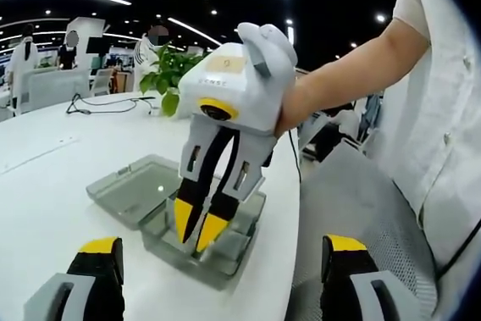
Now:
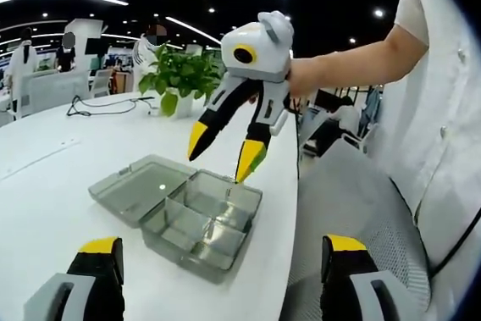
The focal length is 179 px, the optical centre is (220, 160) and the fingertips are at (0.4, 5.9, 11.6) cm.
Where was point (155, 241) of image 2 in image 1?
[155, 244]
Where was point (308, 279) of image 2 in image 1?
[311, 283]
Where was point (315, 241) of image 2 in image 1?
[318, 245]
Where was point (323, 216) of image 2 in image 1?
[326, 219]
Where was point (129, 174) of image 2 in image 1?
[129, 173]
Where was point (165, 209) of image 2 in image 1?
[166, 211]
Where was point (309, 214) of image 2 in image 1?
[311, 217]
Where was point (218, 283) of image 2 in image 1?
[221, 288]
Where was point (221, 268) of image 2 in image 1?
[225, 273]
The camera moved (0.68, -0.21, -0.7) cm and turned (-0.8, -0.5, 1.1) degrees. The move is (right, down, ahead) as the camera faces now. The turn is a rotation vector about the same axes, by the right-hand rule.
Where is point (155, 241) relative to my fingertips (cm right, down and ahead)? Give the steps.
In image 1: (155, 244)
Lens distortion: too large to triangulate
Estimated depth ≈ 18.2 cm
Right of the camera ≈ -7.5 cm
Down from the camera ≈ 9.4 cm
From the fingertips = (right, down, depth) - fingertips = (-7.5, 9.4, 18.2) - (0.4, 5.9, 11.6) = (-7.9, 3.5, 6.6) cm
Between the fingers? no
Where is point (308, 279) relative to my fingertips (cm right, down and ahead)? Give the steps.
In image 1: (311, 283)
Lens distortion: too large to triangulate
Estimated depth ≈ 18.1 cm
Right of the camera ≈ 12.0 cm
Down from the camera ≈ 16.2 cm
From the fingertips = (right, down, depth) - fingertips = (12.0, 16.2, 18.1) - (0.4, 5.9, 11.6) = (11.6, 10.3, 6.5) cm
Between the fingers? no
